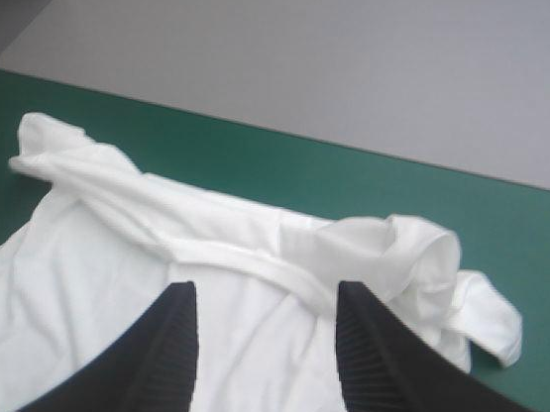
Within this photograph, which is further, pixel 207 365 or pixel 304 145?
pixel 304 145

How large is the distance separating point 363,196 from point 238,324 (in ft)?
0.657

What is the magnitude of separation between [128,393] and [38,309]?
478 mm

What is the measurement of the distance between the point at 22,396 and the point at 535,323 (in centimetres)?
47.5

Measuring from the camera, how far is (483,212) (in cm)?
53.6

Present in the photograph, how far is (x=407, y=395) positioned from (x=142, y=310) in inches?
17.44

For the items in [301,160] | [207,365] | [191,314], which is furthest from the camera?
[301,160]

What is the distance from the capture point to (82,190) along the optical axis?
0.551 m

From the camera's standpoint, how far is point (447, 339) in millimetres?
461

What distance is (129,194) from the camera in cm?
53.5

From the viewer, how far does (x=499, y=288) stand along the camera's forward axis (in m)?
0.488

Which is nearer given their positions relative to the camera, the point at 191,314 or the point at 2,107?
the point at 191,314

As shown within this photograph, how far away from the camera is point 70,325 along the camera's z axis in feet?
1.583

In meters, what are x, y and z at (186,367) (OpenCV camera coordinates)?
(-0.019, 0.035, 0.108)

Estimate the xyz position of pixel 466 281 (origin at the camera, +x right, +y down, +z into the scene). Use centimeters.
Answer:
(18.1, 7.2, 47.9)

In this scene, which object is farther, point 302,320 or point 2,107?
point 2,107

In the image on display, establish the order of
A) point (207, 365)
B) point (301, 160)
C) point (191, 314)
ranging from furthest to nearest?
point (301, 160)
point (207, 365)
point (191, 314)

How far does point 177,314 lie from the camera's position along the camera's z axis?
0.101 meters

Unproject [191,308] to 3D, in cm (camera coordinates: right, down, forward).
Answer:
(-1.9, 2.3, 11.0)

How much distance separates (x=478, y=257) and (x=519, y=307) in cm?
5.8

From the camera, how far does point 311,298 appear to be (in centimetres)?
48.8

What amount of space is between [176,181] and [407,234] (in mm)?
286

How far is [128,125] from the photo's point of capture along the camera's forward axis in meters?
0.641
